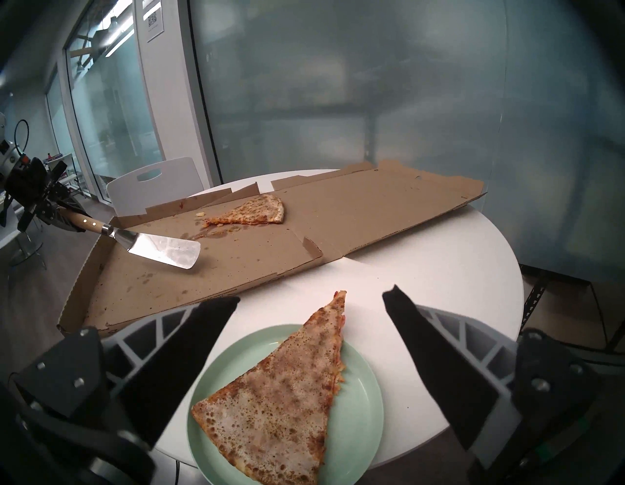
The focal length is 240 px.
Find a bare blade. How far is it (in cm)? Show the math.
Location: (181, 253)
Edge pixels: (162, 262), (166, 236)
Apparent span = sqrt((166 - 162)**2 + (262 - 236)**2) = 26 px
Real span ~ 4.8 cm
Depth = focal length * real span / apparent span = 240 * 4.8 / 26 = 44.3 cm
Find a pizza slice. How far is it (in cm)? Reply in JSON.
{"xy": [265, 421], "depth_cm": 19.2}
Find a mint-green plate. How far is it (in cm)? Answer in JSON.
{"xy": [357, 413], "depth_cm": 20.2}
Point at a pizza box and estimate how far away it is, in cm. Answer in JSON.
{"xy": [341, 211], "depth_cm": 58.2}
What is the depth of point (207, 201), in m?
0.683
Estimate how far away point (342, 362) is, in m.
0.239
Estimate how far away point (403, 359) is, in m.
0.250
